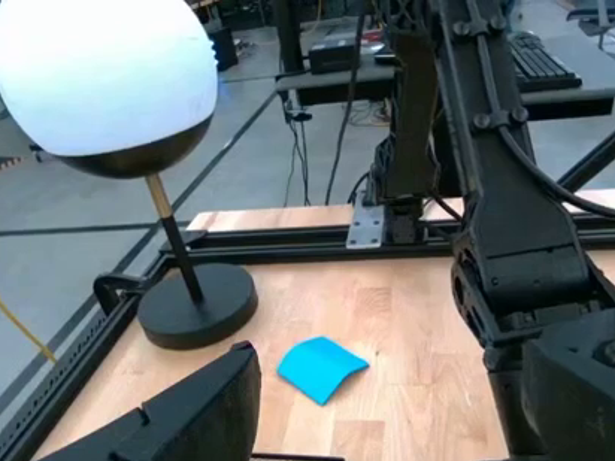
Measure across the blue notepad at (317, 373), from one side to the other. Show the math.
Physical size: about 6.8 cm
Edge pixels: (303, 393), (337, 345)
Apparent size = sqrt((337 - 303)^2 + (393 - 345)^2) = 59 px
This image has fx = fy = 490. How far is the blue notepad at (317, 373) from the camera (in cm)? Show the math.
Distance from the camera = focal length * physical size / apparent size = 490 * 6.8 / 59 = 56.5 cm
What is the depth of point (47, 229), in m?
3.206
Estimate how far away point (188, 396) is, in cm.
7.8
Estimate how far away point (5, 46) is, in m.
0.412
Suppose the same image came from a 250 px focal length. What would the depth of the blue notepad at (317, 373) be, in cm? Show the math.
Distance from the camera = focal length * physical size / apparent size = 250 * 6.8 / 59 = 28.8 cm
